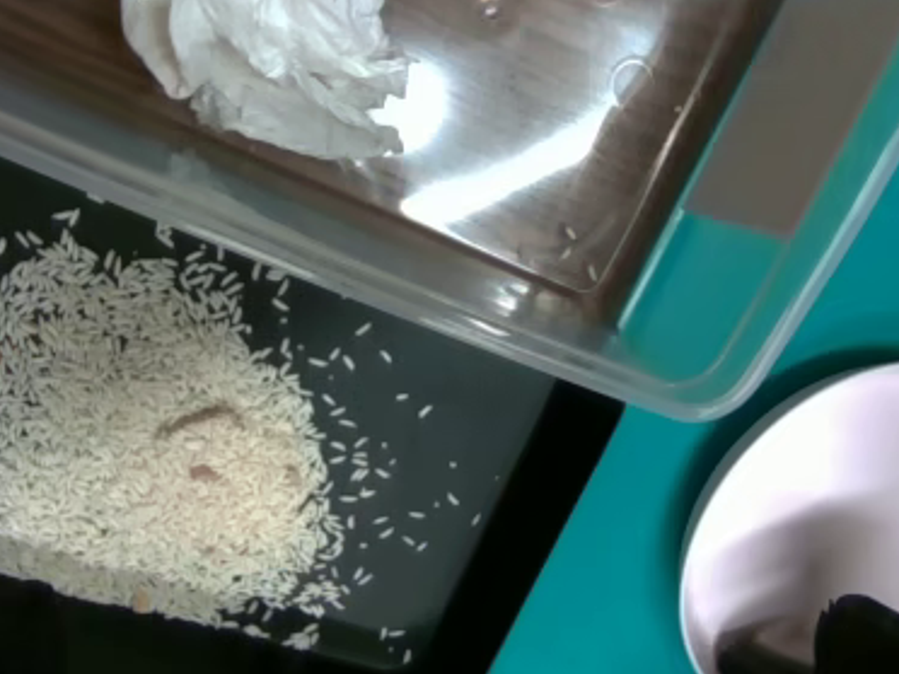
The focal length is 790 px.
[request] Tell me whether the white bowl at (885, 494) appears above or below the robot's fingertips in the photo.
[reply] Above.
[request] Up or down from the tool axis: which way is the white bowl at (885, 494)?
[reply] Down.
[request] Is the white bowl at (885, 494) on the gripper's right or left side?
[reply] Right.
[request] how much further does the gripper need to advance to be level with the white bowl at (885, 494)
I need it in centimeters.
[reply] Around 21.9 cm.
